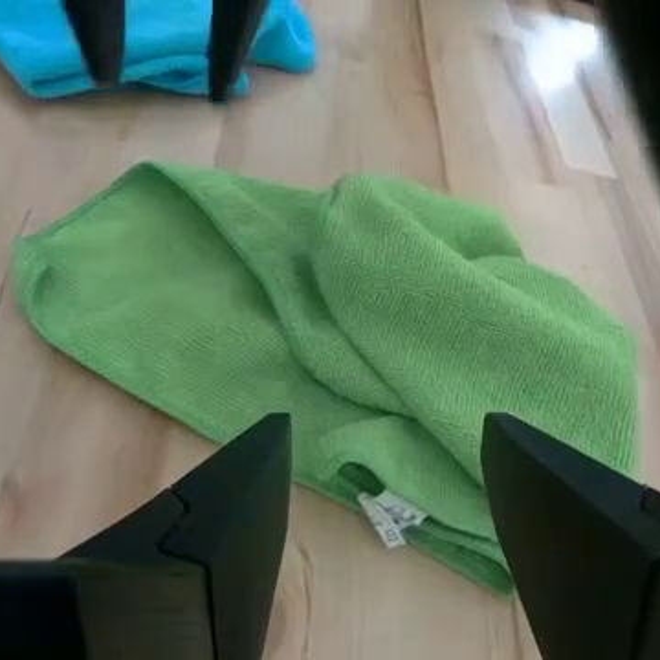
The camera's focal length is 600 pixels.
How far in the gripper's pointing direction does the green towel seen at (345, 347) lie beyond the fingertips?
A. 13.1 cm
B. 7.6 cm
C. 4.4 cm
A
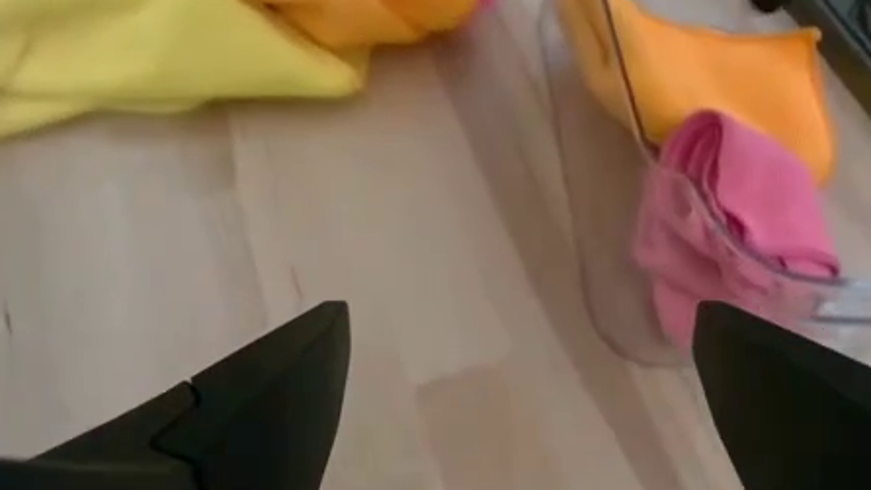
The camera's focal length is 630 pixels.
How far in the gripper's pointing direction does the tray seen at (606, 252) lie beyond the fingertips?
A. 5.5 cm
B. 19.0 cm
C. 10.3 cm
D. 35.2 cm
B
